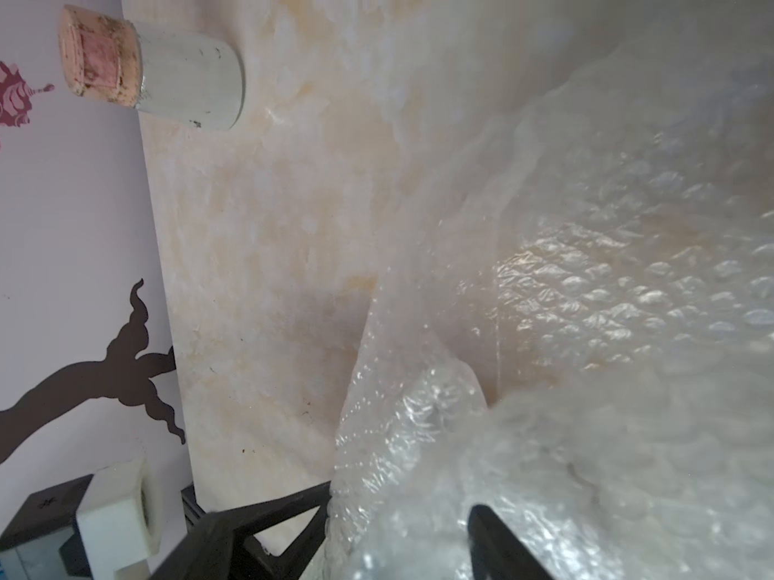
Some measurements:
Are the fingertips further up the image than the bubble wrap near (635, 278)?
nope
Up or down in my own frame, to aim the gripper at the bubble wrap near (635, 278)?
up
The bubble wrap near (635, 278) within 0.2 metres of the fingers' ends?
yep
